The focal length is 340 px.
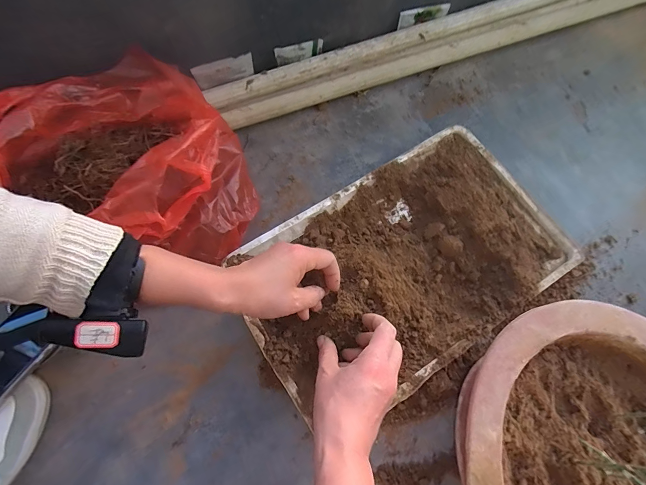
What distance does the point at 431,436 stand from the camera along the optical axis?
38.7 centimetres

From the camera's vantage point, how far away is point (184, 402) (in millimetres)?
390

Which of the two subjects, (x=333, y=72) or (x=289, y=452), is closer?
(x=289, y=452)

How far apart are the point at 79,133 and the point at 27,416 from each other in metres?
0.305

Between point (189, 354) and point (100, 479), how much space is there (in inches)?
5.92

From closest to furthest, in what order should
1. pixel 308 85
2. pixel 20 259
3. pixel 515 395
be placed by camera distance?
1. pixel 20 259
2. pixel 515 395
3. pixel 308 85

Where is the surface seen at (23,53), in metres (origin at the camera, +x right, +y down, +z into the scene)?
(-0.318, -0.200, 0.356)

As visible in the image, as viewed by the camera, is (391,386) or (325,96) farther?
(325,96)

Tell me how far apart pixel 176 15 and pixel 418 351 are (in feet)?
1.562

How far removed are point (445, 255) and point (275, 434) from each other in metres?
0.291

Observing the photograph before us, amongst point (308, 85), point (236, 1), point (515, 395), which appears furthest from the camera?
point (308, 85)

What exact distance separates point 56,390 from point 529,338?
50.4cm

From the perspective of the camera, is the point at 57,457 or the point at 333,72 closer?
the point at 57,457

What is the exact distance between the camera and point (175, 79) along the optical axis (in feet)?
1.316

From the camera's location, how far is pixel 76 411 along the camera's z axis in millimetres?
382

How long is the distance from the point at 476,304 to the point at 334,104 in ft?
1.172

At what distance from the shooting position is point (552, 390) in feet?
0.996

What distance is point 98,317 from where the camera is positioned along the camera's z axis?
0.256 m

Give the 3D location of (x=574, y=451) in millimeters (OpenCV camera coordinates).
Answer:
(206, 171, 275)

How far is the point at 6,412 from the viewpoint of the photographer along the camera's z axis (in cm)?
34.5

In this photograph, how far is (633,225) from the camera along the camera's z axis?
46.6cm

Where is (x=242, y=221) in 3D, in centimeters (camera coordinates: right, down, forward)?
(-10.1, -2.7, 42.0)

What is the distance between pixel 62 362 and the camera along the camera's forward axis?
1.295 feet
